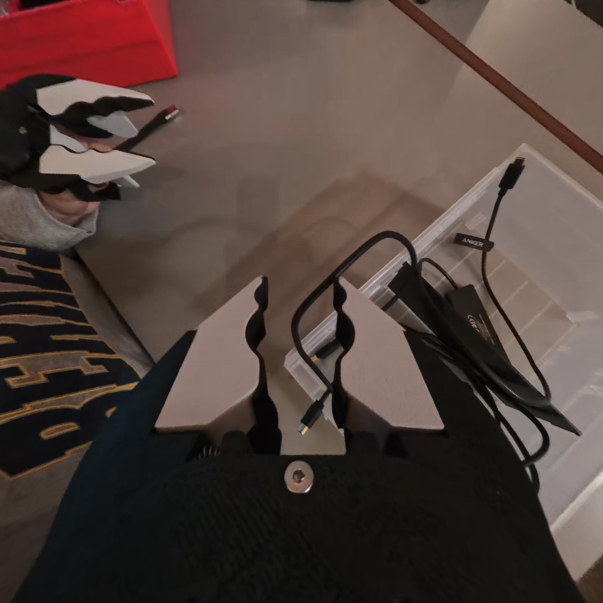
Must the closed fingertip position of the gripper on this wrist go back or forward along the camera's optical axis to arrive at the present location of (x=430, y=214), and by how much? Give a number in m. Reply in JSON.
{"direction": "forward", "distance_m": 0.171}

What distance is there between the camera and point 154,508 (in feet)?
0.151

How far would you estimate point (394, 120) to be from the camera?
34.7 centimetres

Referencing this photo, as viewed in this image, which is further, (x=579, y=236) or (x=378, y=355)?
(x=579, y=236)

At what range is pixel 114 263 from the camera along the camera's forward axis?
33.1 cm

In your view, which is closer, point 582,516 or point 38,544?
point 38,544

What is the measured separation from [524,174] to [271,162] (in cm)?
28.1

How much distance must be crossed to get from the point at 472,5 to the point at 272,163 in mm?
381

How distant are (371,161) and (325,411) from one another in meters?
0.317

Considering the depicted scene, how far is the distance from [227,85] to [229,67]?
32 millimetres

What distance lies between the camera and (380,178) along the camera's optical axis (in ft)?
1.096

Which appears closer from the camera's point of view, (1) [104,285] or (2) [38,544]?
(2) [38,544]

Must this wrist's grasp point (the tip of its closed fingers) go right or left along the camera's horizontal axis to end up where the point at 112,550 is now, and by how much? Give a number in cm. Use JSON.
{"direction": "left", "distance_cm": 3.1}

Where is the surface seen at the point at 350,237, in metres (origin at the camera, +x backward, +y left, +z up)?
(-0.323, -0.063, 0.081)

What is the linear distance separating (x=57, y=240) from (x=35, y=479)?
0.266 metres

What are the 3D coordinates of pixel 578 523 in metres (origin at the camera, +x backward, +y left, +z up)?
(-0.261, -0.286, -0.229)

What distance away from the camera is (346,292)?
0.116m

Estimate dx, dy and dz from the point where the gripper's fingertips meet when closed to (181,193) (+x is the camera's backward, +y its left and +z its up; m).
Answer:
(-0.191, 0.163, 0.133)

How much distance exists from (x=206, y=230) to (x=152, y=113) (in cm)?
20.3

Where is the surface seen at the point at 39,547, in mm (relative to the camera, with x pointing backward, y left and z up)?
(-188, 195, -183)

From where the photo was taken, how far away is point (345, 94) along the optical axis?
1.172 feet

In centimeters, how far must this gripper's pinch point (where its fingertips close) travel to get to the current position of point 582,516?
39.0

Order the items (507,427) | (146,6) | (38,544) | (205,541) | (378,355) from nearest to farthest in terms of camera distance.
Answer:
(205,541) → (378,355) → (38,544) → (507,427) → (146,6)

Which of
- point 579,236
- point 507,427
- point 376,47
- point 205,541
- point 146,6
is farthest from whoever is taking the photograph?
point 376,47

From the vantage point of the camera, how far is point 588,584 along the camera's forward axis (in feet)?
2.395

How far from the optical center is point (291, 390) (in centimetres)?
29.6

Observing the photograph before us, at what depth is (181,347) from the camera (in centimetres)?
8.7
